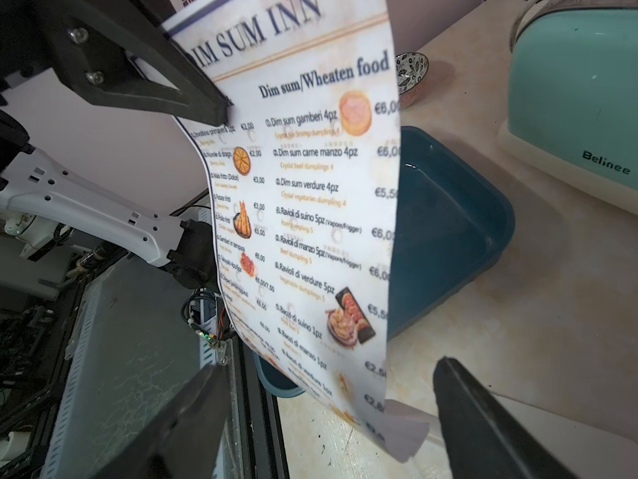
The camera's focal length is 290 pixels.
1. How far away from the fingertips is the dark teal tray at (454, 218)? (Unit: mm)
Roughly 364mm
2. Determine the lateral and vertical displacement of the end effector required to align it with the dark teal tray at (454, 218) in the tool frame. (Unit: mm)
Right 173mm, then down 102mm
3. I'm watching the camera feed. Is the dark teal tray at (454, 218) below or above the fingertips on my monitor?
Above
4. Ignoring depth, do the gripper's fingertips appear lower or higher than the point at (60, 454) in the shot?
Higher
